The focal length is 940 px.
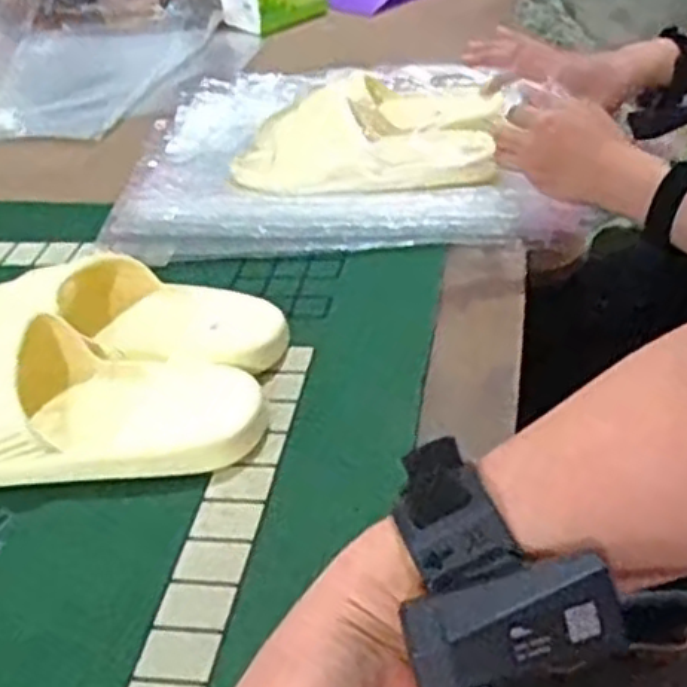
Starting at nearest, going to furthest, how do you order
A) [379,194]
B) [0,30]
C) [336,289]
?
[336,289] < [379,194] < [0,30]

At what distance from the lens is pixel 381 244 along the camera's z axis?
0.781 metres

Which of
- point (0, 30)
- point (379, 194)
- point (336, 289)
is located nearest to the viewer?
point (336, 289)

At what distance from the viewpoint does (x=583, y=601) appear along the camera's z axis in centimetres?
29.8

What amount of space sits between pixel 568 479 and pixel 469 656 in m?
0.073

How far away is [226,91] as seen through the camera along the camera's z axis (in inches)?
41.38

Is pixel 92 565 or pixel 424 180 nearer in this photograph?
pixel 92 565

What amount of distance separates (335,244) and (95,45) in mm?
702

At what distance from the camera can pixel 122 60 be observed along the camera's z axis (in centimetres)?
123.3

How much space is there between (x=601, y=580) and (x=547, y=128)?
52.5 centimetres

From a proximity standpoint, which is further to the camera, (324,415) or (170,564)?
(324,415)

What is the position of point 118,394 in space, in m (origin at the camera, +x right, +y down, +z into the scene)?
(-0.150, 0.034, 0.627)

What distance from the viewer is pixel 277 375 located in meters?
0.658

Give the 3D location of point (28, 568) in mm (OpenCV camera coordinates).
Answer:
(-181, 130, 541)

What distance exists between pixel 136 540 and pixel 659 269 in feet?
2.026

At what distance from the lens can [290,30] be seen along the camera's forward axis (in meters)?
1.330

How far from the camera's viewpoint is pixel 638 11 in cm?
124.5

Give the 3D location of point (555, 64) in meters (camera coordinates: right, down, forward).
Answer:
(0.195, -0.256, 0.857)

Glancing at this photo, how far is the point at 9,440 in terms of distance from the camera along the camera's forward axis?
57.1 cm

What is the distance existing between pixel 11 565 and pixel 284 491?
0.536 ft

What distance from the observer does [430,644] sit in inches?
11.50

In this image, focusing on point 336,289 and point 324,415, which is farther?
point 336,289

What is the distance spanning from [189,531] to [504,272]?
0.333 meters
